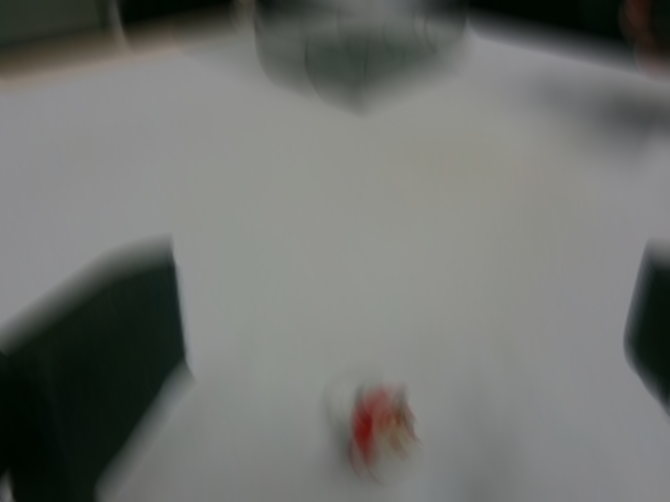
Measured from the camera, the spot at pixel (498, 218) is 258 mm away.
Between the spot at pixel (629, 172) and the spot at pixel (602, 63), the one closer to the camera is the spot at pixel (629, 172).
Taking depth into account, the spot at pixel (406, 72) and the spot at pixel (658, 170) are 221 mm apart.
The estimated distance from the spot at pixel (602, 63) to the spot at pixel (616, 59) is 35 mm.
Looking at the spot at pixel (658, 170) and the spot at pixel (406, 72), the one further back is the spot at pixel (406, 72).
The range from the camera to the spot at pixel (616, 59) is 520 mm.
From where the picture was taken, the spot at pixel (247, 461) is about 147 mm away.
